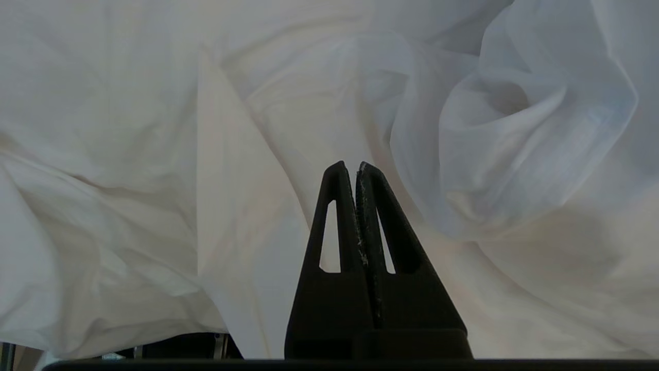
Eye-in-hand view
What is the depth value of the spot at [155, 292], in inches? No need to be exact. The depth is 14 inches.
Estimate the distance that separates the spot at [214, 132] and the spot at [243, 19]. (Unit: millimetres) Roughly 100 millimetres.
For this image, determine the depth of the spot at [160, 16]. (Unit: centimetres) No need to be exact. Maybe 25 centimetres.
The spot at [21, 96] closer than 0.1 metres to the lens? nope
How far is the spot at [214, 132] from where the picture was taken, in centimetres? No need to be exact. 22 centimetres.
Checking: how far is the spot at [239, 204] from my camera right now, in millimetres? The spot at [239, 204] sits about 224 millimetres away.
